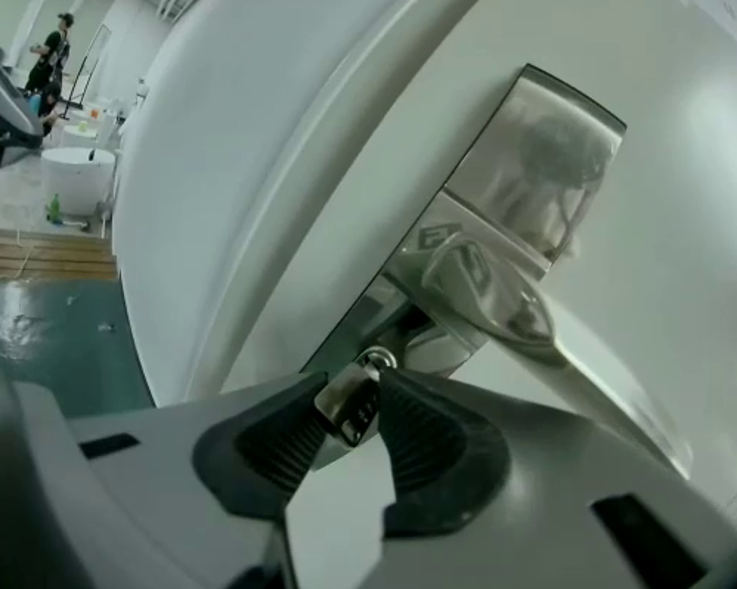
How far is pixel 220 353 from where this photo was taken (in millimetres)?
261

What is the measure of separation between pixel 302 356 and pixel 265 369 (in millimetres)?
50

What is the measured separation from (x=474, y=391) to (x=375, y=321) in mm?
70

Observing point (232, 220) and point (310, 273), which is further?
point (232, 220)

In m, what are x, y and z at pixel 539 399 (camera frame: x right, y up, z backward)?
(0.099, -0.063, -0.111)

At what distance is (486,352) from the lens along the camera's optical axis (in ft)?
0.388

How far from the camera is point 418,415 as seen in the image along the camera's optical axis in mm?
83

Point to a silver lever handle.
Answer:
(489, 288)

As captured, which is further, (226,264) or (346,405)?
(226,264)

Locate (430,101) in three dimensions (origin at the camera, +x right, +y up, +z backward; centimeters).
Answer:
(4.1, 11.6, -10.6)

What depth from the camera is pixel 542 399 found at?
11.0 cm

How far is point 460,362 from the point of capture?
0.123m

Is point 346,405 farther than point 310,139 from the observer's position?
No

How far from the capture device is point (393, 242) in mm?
129

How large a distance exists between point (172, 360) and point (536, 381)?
24.97 inches

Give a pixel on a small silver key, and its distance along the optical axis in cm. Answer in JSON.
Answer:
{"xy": [355, 396], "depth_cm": 10.8}

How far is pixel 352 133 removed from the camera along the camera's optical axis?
6.40 inches

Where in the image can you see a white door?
[703,185]

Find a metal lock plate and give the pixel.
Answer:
[526, 185]

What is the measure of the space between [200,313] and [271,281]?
215mm

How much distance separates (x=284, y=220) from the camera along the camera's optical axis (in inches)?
7.99
